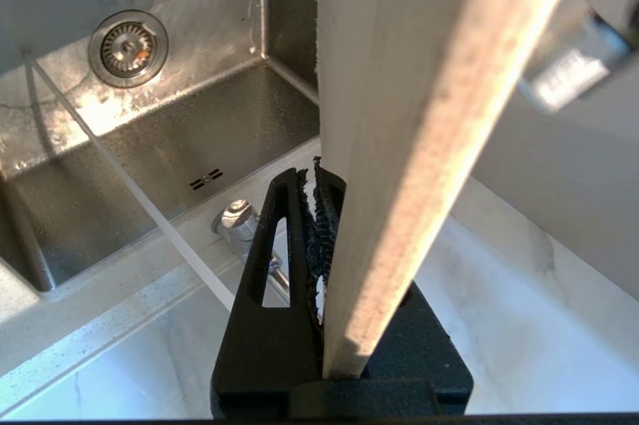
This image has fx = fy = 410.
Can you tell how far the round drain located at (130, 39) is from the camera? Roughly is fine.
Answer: Somewhere near 58 cm.
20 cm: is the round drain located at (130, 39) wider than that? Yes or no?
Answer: No
